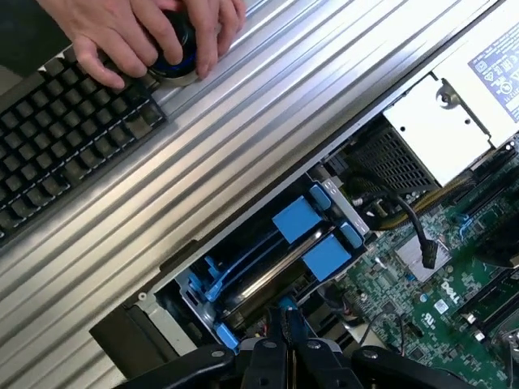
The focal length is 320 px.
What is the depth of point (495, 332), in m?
0.347
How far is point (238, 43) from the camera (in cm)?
37.8
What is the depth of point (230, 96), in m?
0.376
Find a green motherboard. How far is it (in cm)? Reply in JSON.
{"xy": [431, 301], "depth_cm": 34.9}
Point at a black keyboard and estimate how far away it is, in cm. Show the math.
Pixel: (66, 125)
Edge pixels: (20, 85), (88, 177)
Apparent size = √((88 − 20)² + (177 − 85)²) = 114 px
True size ≈ 11.9 cm
Depth = focal length × true size / apparent size = 320 × 11.9 / 114 = 33.4 cm
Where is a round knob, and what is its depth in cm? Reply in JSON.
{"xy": [168, 70], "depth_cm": 35.0}
